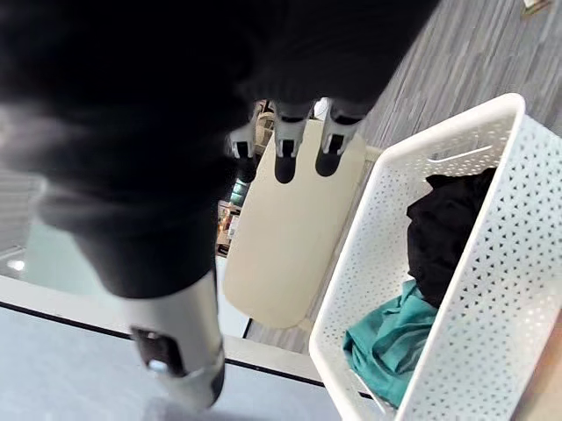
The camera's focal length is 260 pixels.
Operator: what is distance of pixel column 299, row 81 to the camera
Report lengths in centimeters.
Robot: approx. 6.4 cm
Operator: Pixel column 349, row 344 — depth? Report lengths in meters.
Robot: approx. 0.378 m
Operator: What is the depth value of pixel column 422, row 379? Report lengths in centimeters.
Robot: approx. 22.3 cm
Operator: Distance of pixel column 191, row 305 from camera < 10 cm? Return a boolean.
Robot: true
